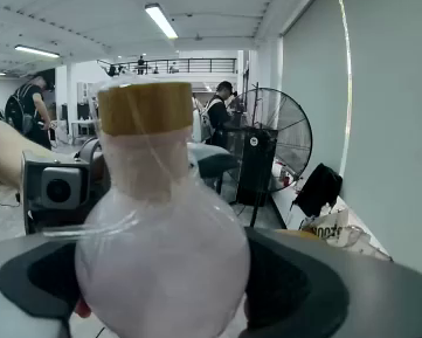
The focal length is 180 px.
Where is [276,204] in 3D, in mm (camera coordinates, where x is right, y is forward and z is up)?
(898, 2469, -483)

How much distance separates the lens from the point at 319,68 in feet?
5.79

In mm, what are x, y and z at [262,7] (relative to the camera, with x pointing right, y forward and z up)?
(1018, 2318, 2622)

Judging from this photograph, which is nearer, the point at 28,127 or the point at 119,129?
the point at 119,129

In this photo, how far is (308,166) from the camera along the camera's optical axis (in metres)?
2.15

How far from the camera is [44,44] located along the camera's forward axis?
2.46 m

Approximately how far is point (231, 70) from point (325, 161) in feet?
13.74

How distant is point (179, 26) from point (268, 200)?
374.0cm

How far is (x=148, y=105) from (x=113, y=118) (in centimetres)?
1.6

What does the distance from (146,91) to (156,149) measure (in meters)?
0.02

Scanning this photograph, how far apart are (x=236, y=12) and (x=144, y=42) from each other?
8.358 ft

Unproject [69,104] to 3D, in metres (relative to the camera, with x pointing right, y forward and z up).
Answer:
(-4.352, 4.175, 1.953)

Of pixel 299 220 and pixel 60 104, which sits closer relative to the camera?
pixel 299 220

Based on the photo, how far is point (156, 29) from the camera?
304.3cm

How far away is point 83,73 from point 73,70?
365 mm

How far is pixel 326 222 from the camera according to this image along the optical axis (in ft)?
4.39

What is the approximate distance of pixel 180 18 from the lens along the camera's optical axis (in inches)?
104.36

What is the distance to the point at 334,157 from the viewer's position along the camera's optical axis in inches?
64.46

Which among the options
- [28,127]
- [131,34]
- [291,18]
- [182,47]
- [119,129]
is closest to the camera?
[119,129]

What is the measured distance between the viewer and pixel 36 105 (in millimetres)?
1186

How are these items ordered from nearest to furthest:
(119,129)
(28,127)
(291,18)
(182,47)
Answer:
(119,129) → (28,127) → (291,18) → (182,47)

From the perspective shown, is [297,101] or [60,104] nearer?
[297,101]

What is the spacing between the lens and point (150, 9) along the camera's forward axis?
67.03 inches
